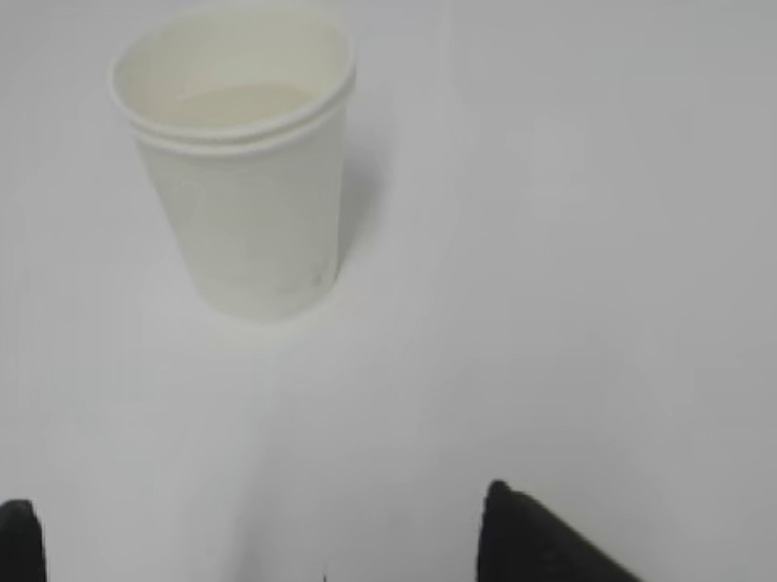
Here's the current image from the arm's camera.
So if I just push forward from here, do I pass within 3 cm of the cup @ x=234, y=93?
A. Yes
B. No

B

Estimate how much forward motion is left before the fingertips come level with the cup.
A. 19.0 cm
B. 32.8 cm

A

